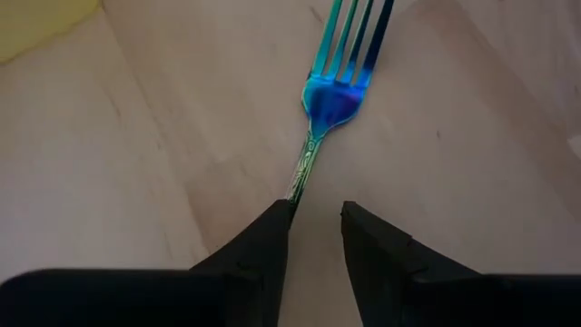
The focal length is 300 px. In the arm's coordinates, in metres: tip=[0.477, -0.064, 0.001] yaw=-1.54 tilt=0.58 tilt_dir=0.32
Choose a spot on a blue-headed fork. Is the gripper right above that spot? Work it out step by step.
Blue-headed fork: at (336, 91)
Where the gripper would land: (320, 217)
Offset right in the picture ≈ 0.008 m
Offset up in the picture ≈ 0.048 m
Picture right, in the arm's axes = (cos(yaw), sin(yaw)) = (cos(-1.54), sin(-1.54)) = (0.031, -1.000)
Picture up, in the arm's axes = (-sin(yaw), cos(yaw)) = (1.000, 0.031)
Move = offset right × picture right + offset up × picture up = 0.008 × (0.031, -1.000) + 0.048 × (1.000, 0.031) = (0.048, -0.007) m
New position = tip + move = (0.477, -0.064) + (0.048, -0.007) = (0.525, -0.071) m
Length of the move = √(0.048² + (-0.007)²) = 0.049 m
Lined up (within 0.02 m)? 0.049 ≥ 0.02, so no
